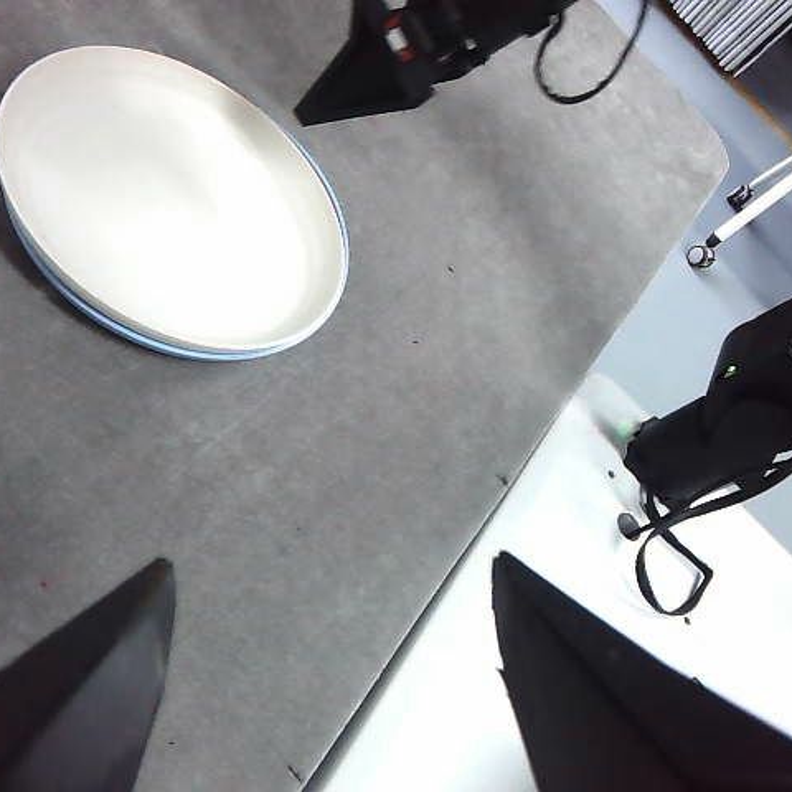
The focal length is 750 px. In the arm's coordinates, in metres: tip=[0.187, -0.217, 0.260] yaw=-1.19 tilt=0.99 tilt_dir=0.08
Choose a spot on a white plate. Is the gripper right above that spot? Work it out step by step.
White plate: pixel (182, 215)
Spot straight below the gripper: (99, 761)
Error right in the image: about -0.003 m
Error up in the image: about 0.291 m
Image right, in the arm's axes = (cos(yaw), sin(yaw)) = (cos(-1.19), sin(-1.19)) = (0.372, -0.928)
Image up, in the arm's axes = (-sin(yaw), cos(yaw)) = (0.928, 0.372)
Move = error right * image right + error up * image up = -0.003 * (0.372, -0.928) + 0.291 * (0.928, 0.372) = (0.269, 0.111) m
Goal = tip + move = (0.187, -0.217) + (0.269, 0.111) = (0.456, -0.106) m
Length of the move = sqrt(0.269^2 + 0.111^2) = 0.291 m
Lined up (within 0.02 m)? 0.291 >= 0.02, so no
